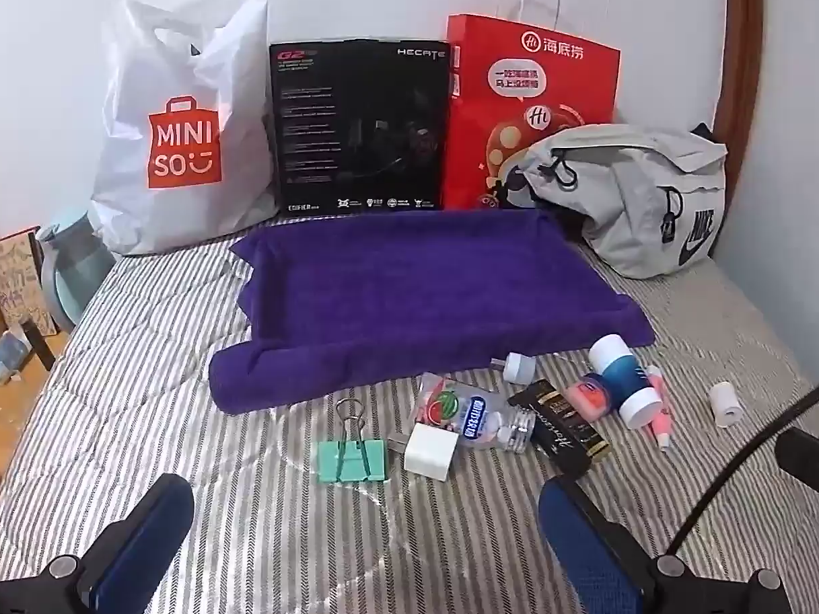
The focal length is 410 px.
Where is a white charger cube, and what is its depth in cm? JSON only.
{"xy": [431, 446], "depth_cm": 24.5}
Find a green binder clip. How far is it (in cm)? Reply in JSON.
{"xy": [357, 458], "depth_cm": 25.4}
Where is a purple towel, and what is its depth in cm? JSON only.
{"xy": [360, 300], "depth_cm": 38.0}
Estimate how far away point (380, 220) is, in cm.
43.9
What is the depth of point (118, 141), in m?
0.368
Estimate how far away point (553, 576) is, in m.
0.201
